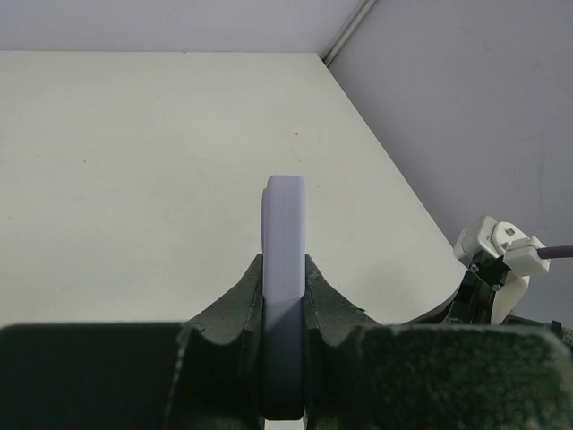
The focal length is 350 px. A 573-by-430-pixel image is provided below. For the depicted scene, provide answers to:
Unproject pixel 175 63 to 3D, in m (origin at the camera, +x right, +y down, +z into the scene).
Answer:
(-0.214, -0.296, 0.656)

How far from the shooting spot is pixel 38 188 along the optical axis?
43.6cm

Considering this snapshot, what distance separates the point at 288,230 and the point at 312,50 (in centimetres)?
93.2

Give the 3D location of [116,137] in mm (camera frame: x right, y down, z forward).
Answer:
(-258, -125, 523)

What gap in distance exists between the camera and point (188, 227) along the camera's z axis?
51.4 centimetres

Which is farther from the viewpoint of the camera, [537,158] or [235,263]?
[537,158]

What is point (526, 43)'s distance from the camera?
66.9 cm

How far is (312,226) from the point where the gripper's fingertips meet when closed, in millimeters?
485

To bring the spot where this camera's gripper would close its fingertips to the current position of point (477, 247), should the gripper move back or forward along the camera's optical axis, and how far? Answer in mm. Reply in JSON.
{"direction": "forward", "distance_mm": 97}

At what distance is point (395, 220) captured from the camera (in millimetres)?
769

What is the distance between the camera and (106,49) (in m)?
0.584

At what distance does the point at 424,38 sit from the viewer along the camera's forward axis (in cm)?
79.3

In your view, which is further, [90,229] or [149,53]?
[149,53]

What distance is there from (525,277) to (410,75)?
0.723 m

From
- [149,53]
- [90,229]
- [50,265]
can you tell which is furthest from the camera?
[149,53]

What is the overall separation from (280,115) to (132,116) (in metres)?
0.302

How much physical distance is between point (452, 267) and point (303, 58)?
2.046ft

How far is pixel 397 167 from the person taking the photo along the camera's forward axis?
93.3 centimetres

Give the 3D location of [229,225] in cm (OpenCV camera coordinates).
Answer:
(-9.3, 0.7, 55.2)

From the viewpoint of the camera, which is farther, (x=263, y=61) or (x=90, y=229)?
(x=263, y=61)

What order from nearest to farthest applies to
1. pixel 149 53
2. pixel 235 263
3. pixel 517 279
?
pixel 517 279 → pixel 235 263 → pixel 149 53

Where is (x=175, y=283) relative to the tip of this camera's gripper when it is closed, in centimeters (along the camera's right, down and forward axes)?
(-14.9, 6.7, 31.8)

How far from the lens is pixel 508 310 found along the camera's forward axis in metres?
0.264

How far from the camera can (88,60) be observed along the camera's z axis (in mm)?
560

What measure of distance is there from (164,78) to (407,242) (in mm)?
581

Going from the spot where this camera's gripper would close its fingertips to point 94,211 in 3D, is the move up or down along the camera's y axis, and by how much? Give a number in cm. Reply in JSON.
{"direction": "up", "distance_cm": 2.9}

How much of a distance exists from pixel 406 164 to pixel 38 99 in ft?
2.573
